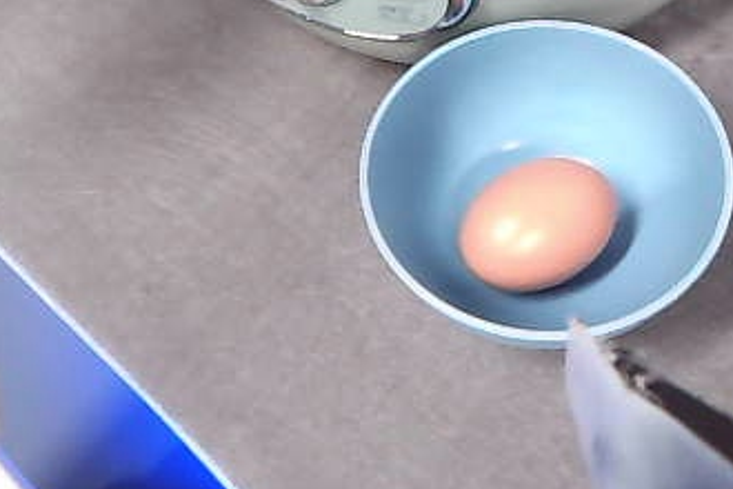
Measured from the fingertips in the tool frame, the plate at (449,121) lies 61 millimetres to the right, 45 millimetres down and 239 millimetres forward.
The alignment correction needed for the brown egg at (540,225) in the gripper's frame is 86 millimetres to the right and 67 millimetres down.
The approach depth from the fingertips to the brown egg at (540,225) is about 193 millimetres.
